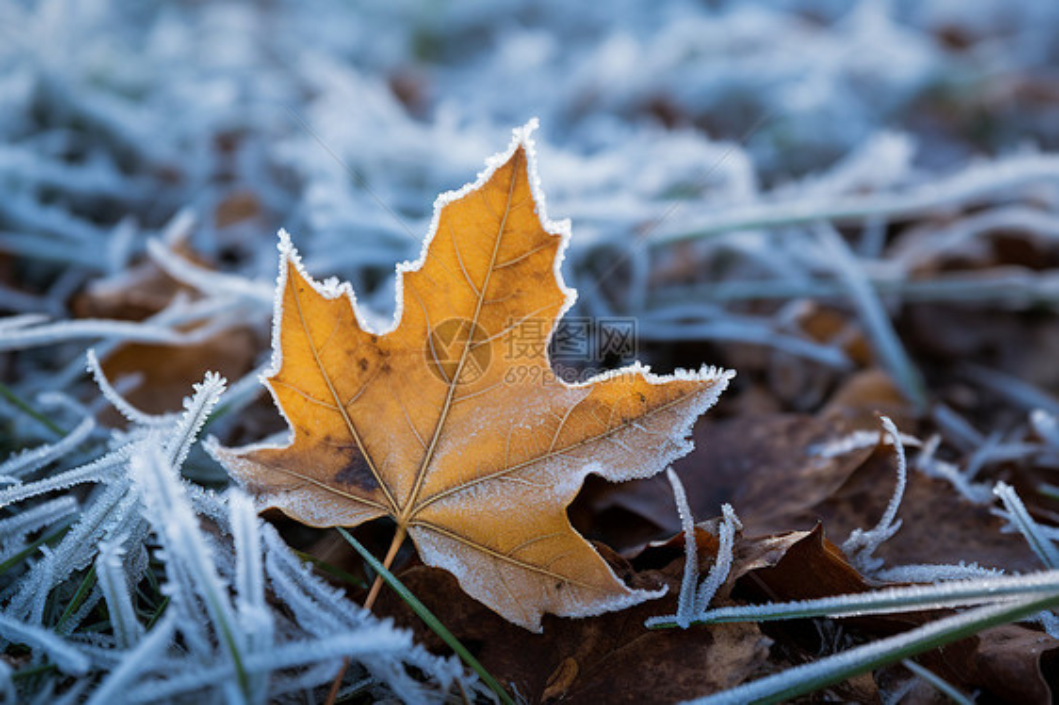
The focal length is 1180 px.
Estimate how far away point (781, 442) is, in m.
0.23
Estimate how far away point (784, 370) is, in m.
0.28
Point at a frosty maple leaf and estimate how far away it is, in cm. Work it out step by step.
Location: (466, 408)
Edge pixels: (281, 238), (651, 592)
Apparent span = √((651 − 281)² + (592 − 238)²) = 512 px
Physical span ≈ 8.0 cm
Distance from the camera = focal length × physical span / apparent span = 1180 × 8.0 / 512 = 18.4 cm
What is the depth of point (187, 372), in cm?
24.8
